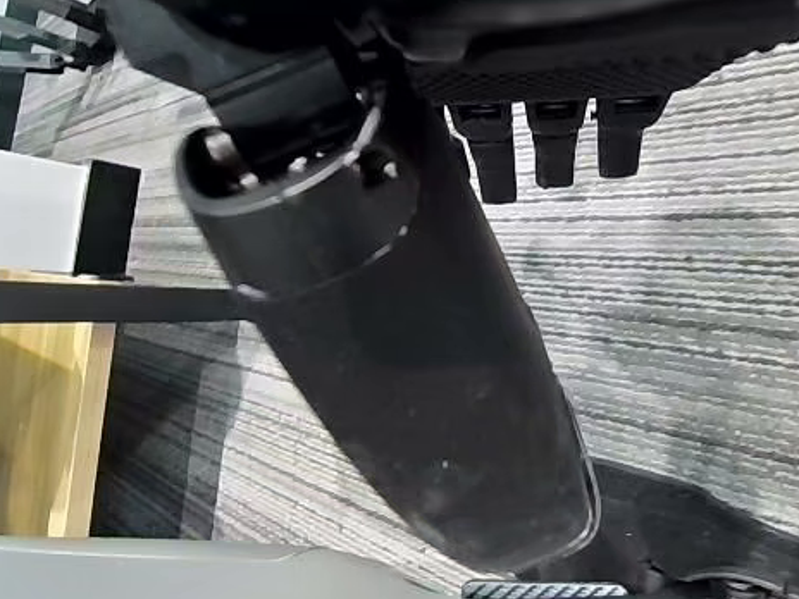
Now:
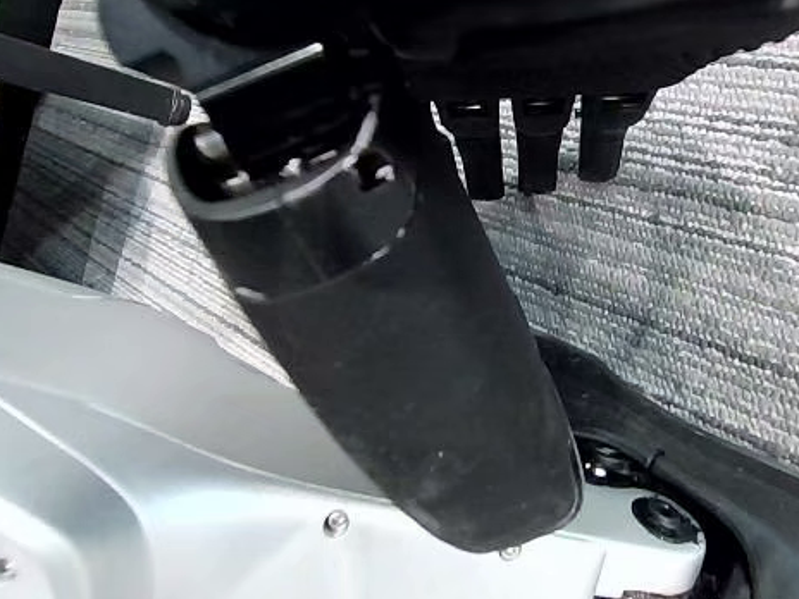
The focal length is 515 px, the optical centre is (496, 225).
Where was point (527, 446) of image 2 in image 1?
on the gripper
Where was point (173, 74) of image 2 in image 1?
on the gripper
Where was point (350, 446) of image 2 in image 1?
on the gripper
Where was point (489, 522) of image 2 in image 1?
on the gripper
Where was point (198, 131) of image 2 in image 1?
on the gripper
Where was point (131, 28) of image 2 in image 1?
on the gripper
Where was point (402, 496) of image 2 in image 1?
on the gripper
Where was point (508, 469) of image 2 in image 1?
on the gripper
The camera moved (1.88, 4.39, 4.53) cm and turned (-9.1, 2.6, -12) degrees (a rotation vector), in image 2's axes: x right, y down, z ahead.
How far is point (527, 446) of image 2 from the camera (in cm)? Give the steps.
Same point in image 1: it moves with the camera, so can't triangulate
Estimated depth: about 9.4 cm
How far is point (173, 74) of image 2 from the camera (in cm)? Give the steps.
Same point in image 1: it moves with the camera, so can't triangulate
Estimated depth: about 6.2 cm
